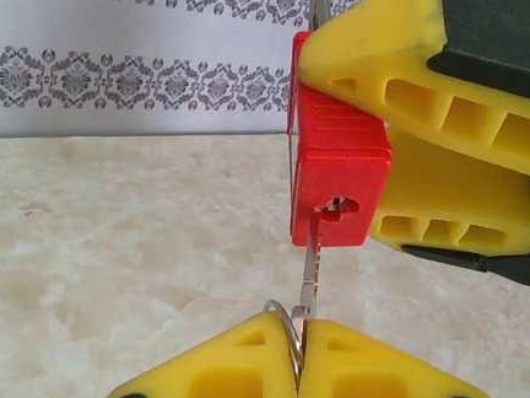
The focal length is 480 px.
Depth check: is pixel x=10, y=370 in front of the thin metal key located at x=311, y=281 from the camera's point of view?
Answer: No.
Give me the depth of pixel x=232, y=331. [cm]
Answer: 8.6 centimetres.
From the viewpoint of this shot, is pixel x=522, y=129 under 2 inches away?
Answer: No.
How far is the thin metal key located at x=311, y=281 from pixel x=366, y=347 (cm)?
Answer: 2.6 centimetres.
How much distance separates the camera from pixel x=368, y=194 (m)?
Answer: 0.112 metres.
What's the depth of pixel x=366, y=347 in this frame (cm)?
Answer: 8.0 centimetres.
